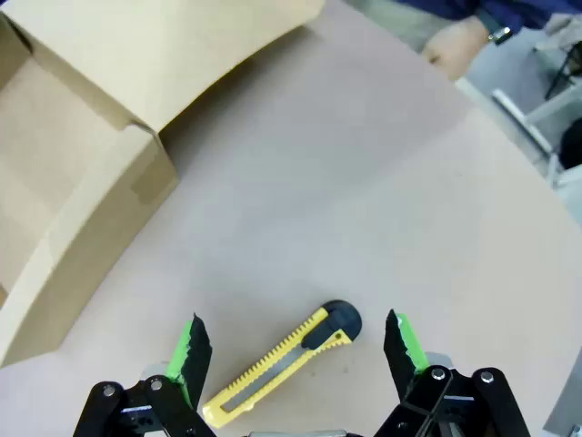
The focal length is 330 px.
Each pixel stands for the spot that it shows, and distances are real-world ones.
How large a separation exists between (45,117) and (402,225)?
34.5 cm

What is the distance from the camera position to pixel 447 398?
8.3 centimetres

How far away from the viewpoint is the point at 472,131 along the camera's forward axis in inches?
12.03

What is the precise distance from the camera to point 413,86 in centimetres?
30.2

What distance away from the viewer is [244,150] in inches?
10.40

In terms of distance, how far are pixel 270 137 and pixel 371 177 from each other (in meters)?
0.092

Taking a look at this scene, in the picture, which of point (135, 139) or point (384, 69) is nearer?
point (135, 139)

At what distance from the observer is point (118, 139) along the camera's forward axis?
0.161m

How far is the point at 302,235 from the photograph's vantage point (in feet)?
0.853

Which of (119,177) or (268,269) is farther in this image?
(268,269)

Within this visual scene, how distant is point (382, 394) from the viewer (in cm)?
24.8

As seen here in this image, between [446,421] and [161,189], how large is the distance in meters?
0.223

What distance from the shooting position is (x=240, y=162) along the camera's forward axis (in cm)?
26.2

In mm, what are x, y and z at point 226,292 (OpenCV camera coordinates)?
(-49, 51, 244)

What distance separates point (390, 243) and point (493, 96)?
5.265 ft

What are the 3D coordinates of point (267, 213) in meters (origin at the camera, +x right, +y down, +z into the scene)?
(-0.019, -0.010, 0.259)

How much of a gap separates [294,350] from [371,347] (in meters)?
0.065

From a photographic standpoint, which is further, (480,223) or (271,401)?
(480,223)

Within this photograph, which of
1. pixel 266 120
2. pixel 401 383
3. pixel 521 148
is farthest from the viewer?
pixel 521 148

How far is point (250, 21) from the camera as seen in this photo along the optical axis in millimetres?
212

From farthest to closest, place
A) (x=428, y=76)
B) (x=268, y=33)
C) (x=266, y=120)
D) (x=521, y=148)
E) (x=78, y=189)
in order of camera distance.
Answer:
(x=521, y=148)
(x=428, y=76)
(x=266, y=120)
(x=268, y=33)
(x=78, y=189)

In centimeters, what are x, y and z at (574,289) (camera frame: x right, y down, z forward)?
(35.6, 8.1, 30.1)

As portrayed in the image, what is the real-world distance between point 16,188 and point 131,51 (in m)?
0.175
